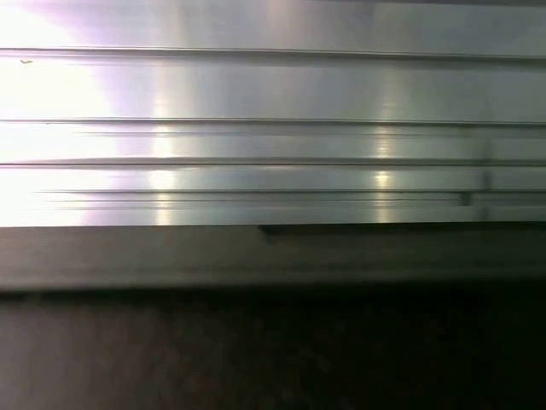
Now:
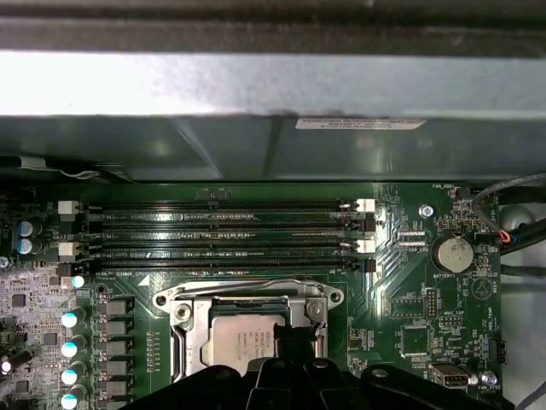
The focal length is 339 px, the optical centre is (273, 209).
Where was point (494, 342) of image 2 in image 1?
out of view
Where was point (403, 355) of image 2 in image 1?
out of view
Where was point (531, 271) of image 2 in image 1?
out of view
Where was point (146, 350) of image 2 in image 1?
out of view
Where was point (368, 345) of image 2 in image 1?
out of view
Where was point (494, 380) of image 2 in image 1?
out of view
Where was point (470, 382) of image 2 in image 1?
out of view
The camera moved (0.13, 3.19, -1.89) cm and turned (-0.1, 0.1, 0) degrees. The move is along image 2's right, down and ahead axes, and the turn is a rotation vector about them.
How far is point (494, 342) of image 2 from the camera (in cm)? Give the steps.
Same point in image 1: out of view, so can't triangulate
Estimated depth ≈ 18.6 cm
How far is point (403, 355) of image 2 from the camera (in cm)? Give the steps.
Same point in image 1: out of view, so can't triangulate
Estimated depth ≈ 18.7 cm
